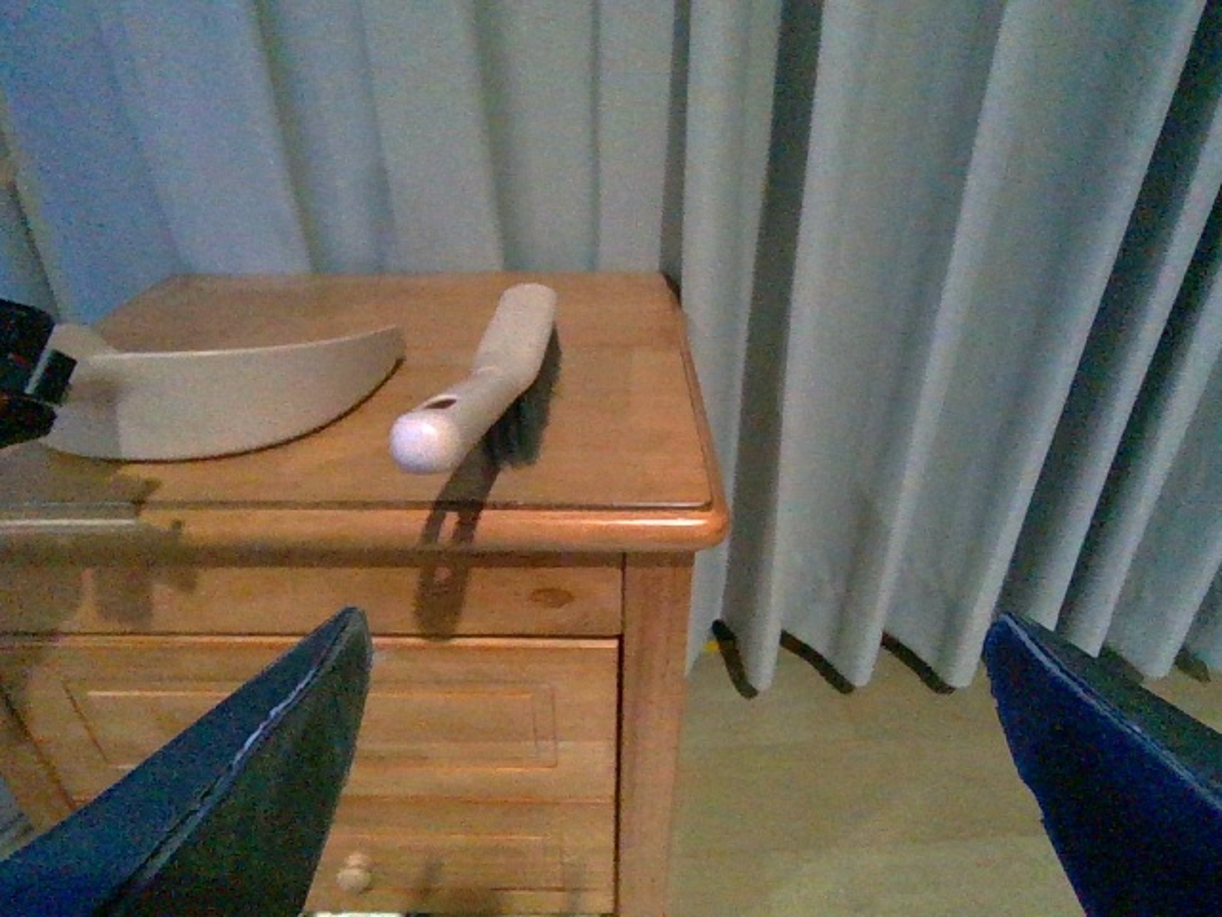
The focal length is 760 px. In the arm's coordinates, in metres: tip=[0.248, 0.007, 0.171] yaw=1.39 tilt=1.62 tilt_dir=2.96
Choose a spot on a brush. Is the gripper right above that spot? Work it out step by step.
Brush: pixel (480, 373)
Spot straight below the gripper: below the picture
Gap right in the picture ≈ -0.073 m
Gap up in the picture ≈ 0.260 m
Picture right, in the arm's axes = (cos(yaw), sin(yaw)) = (cos(1.39), sin(1.39)) = (0.180, 0.984)
Picture up, in the arm's axes = (-sin(yaw), cos(yaw)) = (-0.984, 0.180)
Move = gap right × picture right + gap up × picture up = -0.073 × (0.180, 0.984) + 0.260 × (-0.984, 0.180) = (-0.269, -0.025) m
Target = tip + move = (0.248, 0.007) + (-0.269, -0.025) = (-0.021, -0.018) m
Distance to move = √((-0.269)² + (-0.025)²) = 0.270 m
Lined up (within 0.02 m)? 0.270 ≥ 0.02, so no
